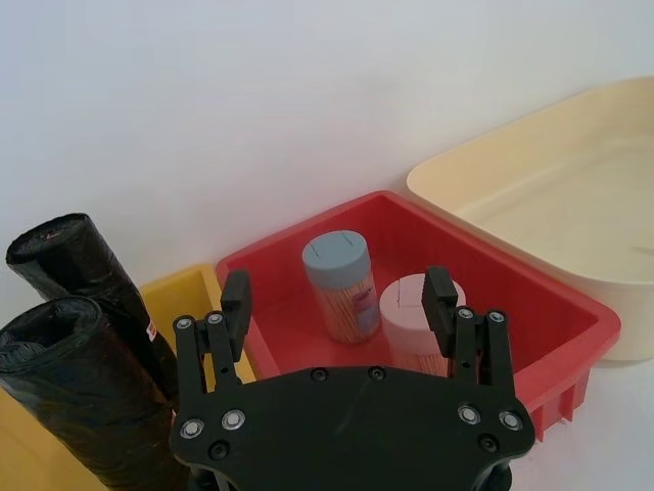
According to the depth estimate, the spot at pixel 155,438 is 17.7 centimeters from the camera.
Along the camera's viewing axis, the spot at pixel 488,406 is 10.2 centimeters out.
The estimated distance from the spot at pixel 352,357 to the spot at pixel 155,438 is 17.7 centimeters.
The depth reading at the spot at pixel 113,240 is 31.6 centimeters.
